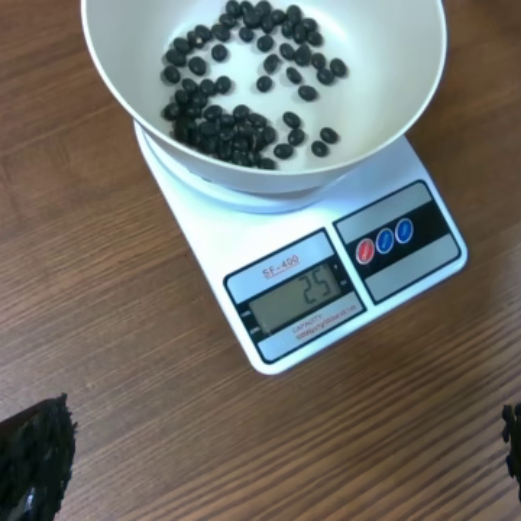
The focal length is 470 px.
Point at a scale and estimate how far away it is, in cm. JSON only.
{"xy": [319, 258], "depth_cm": 27.6}
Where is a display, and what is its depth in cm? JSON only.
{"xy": [311, 288], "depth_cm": 27.3}
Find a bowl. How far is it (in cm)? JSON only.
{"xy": [382, 34], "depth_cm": 26.8}
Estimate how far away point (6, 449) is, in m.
0.07
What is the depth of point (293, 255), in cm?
27.3
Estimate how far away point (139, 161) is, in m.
0.29
